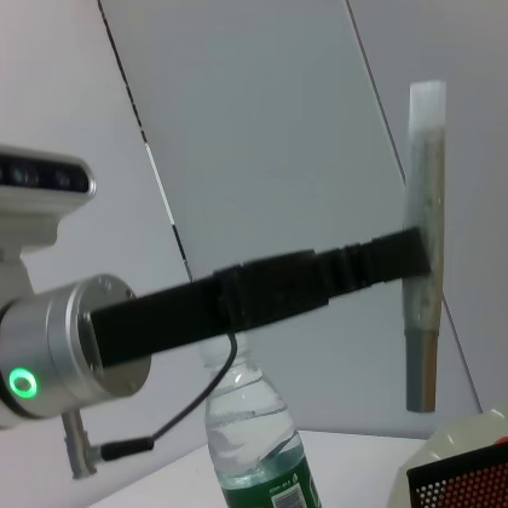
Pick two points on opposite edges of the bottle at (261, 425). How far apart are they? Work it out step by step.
Actual size ≈ 5.6 cm
Endpoints: (209, 442), (291, 417)
Apparent size = sqrt((291 - 209)^2 + (442 - 417)^2) = 86 px
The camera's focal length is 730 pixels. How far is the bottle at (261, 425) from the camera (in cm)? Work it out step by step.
Depth = focal length * actual size / apparent size = 730 * 5.6 / 86 = 47.5 cm
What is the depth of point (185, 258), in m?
0.942
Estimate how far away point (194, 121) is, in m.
0.843
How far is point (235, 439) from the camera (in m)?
0.470
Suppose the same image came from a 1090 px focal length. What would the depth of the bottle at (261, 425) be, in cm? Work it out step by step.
Depth = focal length * actual size / apparent size = 1090 * 5.6 / 86 = 71.0 cm
